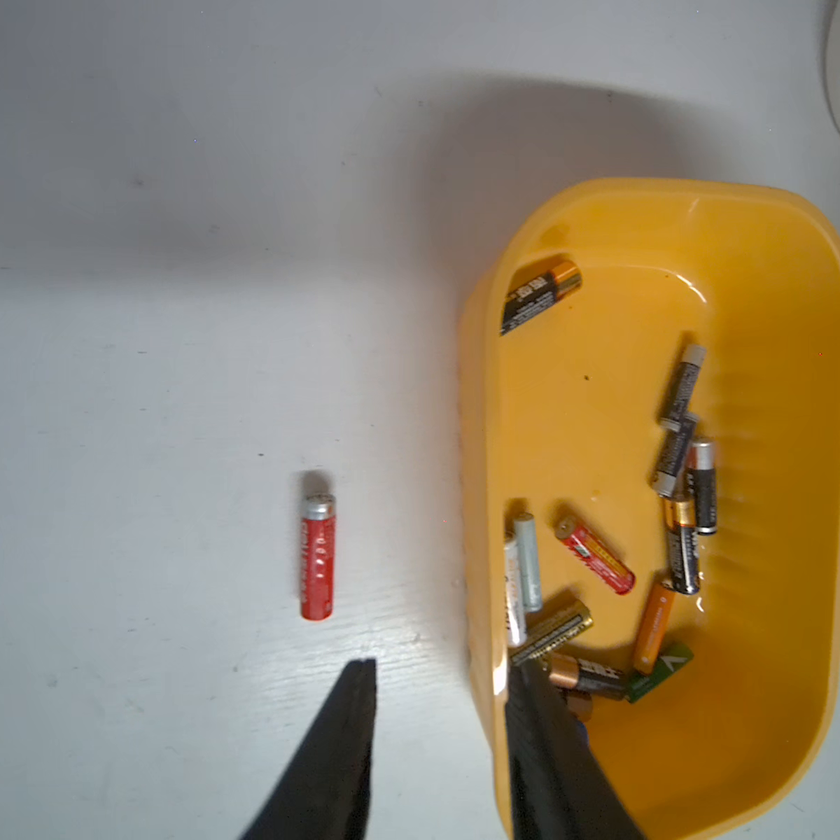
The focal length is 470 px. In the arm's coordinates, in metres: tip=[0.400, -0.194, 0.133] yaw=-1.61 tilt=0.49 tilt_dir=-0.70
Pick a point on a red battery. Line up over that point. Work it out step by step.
Red battery: pixel (318, 557)
Spot straight below the gripper: (364, 511)
Offset right in the picture ≈ -0.020 m
Offset up in the picture ≈ -0.013 m
Picture right, in the arm's axes = (cos(yaw), sin(yaw)) = (cos(-1.61), sin(-1.61)) = (-0.039, -0.999)
Picture up, in the arm's axes = (-sin(yaw), cos(yaw)) = (0.999, -0.039)
Move = offset right × picture right + offset up × picture up = -0.020 × (-0.039, -0.999) + (-0.013) × (0.999, -0.039) = (-0.012, 0.020) m
Target = tip + move = (0.400, -0.194) + (-0.012, 0.020) = (0.388, -0.174) m
Distance to move = √((-0.012)² + 0.020²) = 0.023 m
Lined up before the move (within 0.02 m)? 0.023 ≥ 0.02, so no
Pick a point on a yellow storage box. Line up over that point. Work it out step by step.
Yellow storage box: pixel (593, 409)
Spot straight below the gripper: (364, 511)
Offset right in the picture ≈ 0.112 m
Offset up in the picture ≈ 0.039 m
Picture right, in the arm's axes = (cos(yaw), sin(yaw)) = (cos(-1.61), sin(-1.61)) = (-0.039, -0.999)
Picture up, in the arm's axes = (-sin(yaw), cos(yaw)) = (0.999, -0.039)
Move = offset right × picture right + offset up × picture up = 0.112 × (-0.039, -0.999) + 0.039 × (0.999, -0.039) = (0.035, -0.113) m
Target = tip + move = (0.400, -0.194) + (0.035, -0.113) = (0.435, -0.307) m
Distance to move = √(0.035² + (-0.113)²) = 0.118 m
Lined up before the move (within 0.02 m)? 0.118 ≥ 0.02, so no
